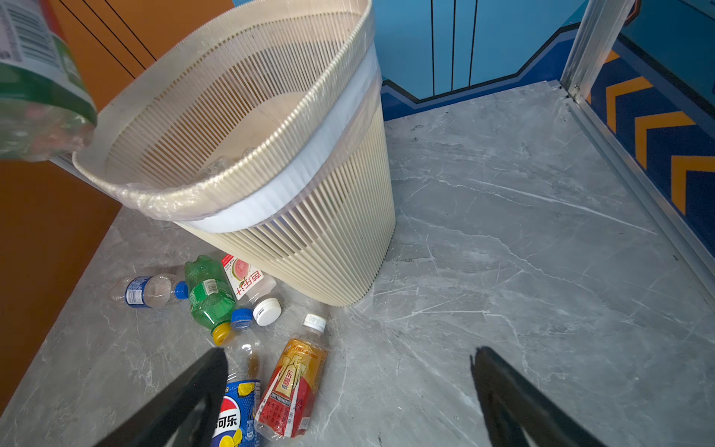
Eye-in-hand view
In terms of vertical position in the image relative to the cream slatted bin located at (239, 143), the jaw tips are further down.
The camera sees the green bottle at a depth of 0.398 metres.
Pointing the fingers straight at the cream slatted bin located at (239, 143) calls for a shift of 0.157 metres left and 0.010 metres up.
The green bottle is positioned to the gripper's left.
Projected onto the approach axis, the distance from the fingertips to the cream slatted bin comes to 0.319 metres.
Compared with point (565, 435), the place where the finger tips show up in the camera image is higher.
